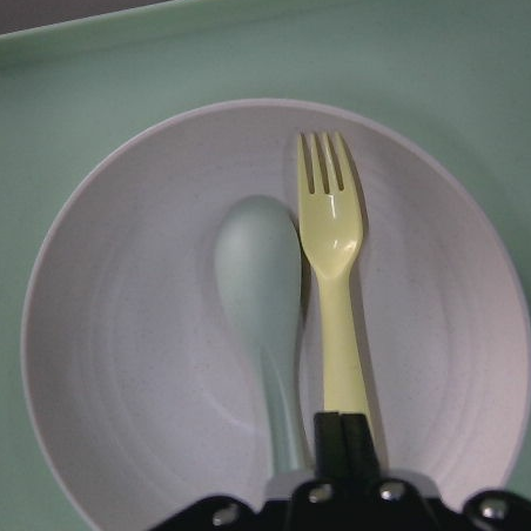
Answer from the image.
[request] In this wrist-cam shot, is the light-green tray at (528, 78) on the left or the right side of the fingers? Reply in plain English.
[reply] The light-green tray at (528, 78) lies to the gripper's right.
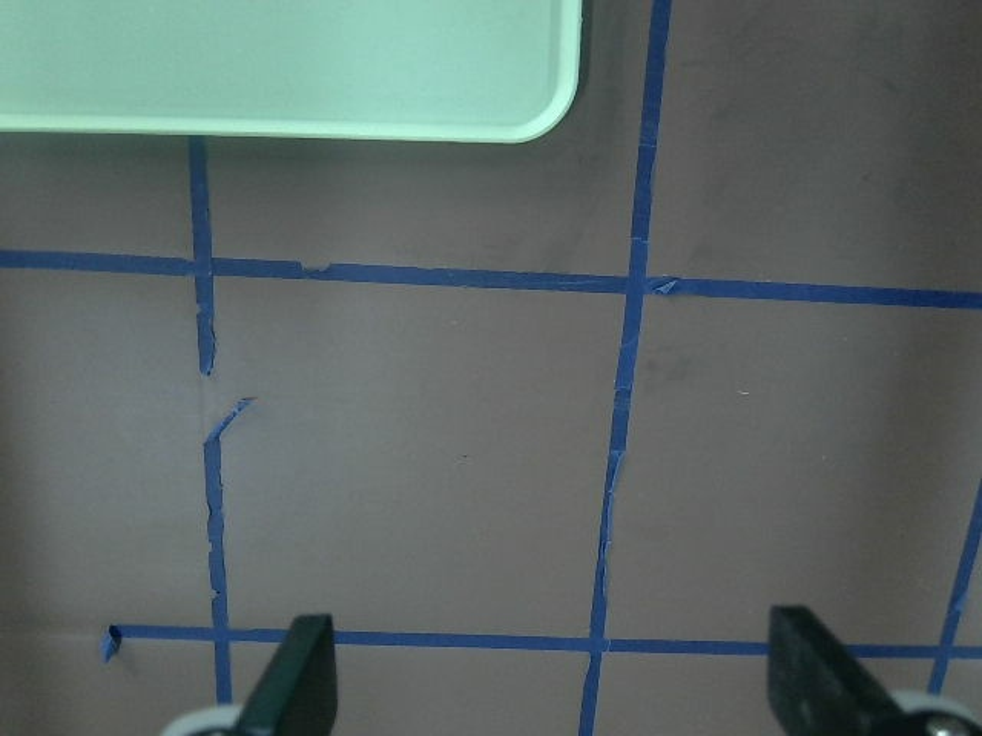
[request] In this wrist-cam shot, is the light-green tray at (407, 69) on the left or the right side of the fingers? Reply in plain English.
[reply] The light-green tray at (407, 69) lies to the gripper's left.
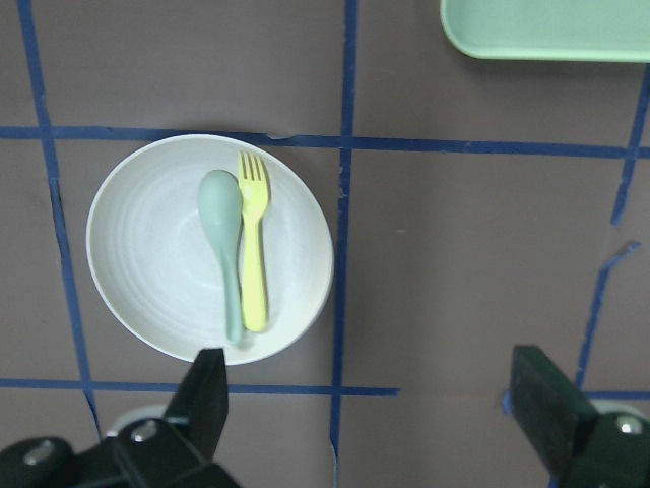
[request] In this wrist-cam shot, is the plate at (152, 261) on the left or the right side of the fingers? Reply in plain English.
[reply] The plate at (152, 261) lies to the gripper's left.
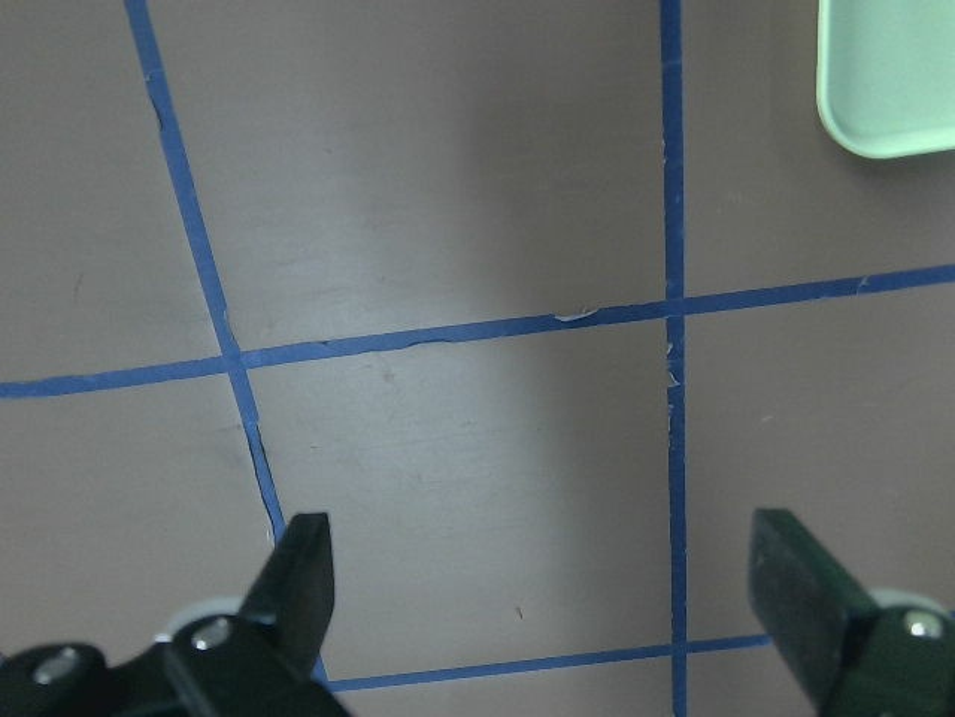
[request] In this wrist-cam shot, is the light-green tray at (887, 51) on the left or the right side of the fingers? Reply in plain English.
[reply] The light-green tray at (887, 51) lies to the gripper's right.
